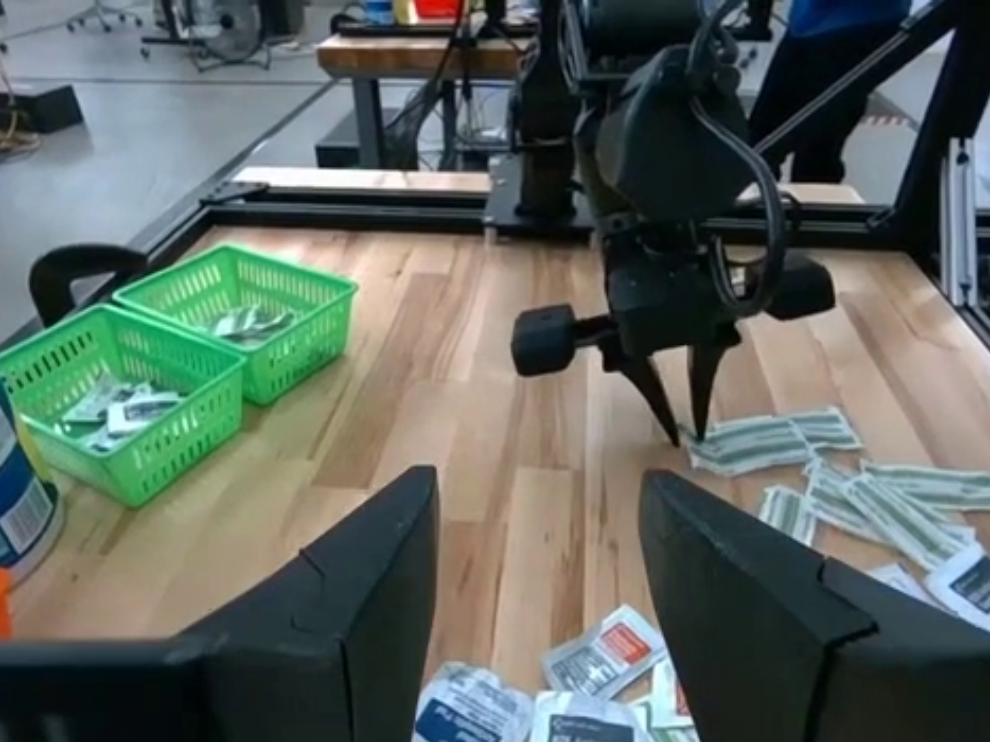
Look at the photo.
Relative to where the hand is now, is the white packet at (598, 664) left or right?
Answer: right
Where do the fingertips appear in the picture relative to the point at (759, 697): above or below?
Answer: above
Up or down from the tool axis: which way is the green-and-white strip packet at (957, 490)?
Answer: down
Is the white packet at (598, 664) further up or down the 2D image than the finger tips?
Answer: down
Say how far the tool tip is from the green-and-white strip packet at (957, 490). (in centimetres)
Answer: 41.9 cm
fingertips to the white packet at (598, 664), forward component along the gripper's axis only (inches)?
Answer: 6.6 in
